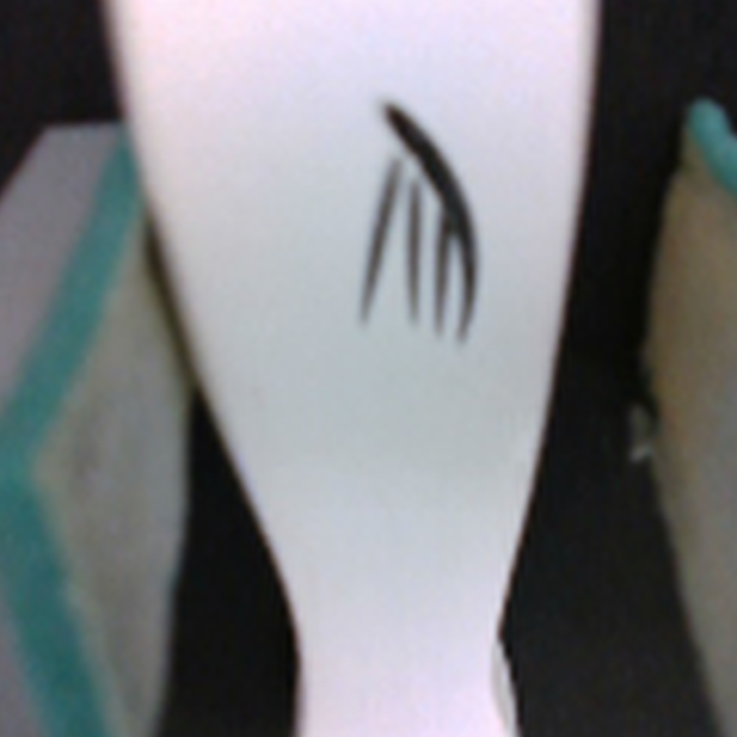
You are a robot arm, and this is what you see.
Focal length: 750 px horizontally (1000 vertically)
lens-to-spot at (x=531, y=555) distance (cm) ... 8.0
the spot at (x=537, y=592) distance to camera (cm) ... 8.1
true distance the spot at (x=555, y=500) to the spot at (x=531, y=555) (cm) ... 0.6
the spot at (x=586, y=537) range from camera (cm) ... 8.0
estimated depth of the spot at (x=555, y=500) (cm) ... 7.8
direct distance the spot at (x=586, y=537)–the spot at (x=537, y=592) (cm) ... 0.7
